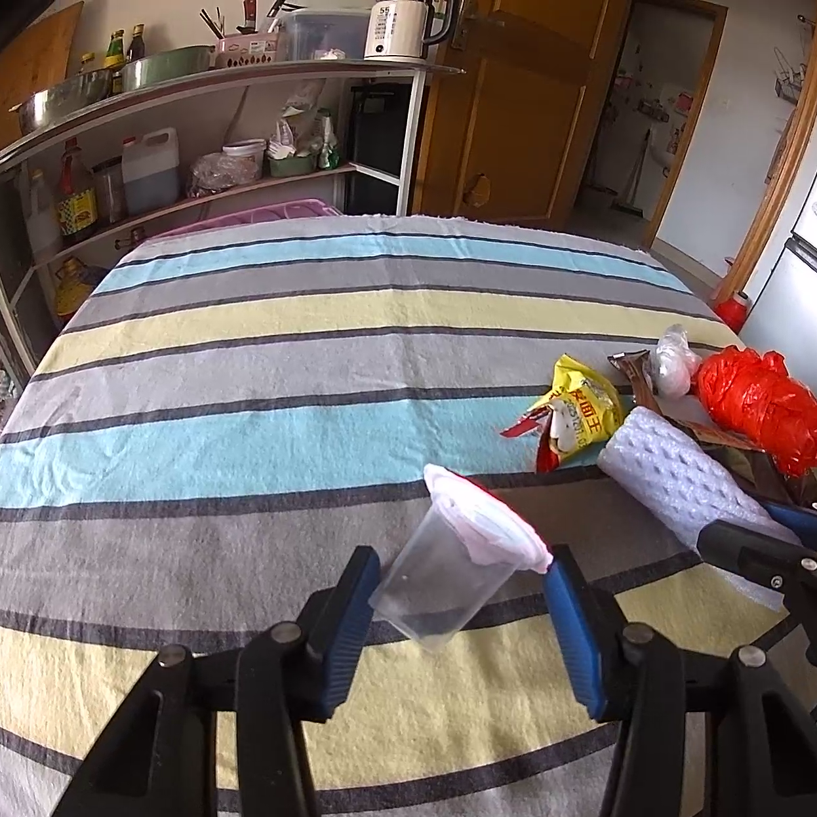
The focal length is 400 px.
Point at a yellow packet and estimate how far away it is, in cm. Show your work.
Position in the image: (579, 412)
Endpoints: (539, 399), (595, 442)
Apparent span = √((595 − 539)² + (442 − 399)²) = 71 px
Actual span ≈ 3.0 cm
Depth = focal length × actual span ÷ apparent span = 400 × 3.0 ÷ 71 = 16.9 cm
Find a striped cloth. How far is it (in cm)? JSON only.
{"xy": [237, 416], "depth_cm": 15.7}
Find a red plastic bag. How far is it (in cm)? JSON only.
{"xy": [747, 392], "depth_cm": 17.2}
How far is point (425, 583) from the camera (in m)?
0.11
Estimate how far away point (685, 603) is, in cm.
13.4
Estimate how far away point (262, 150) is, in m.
0.77
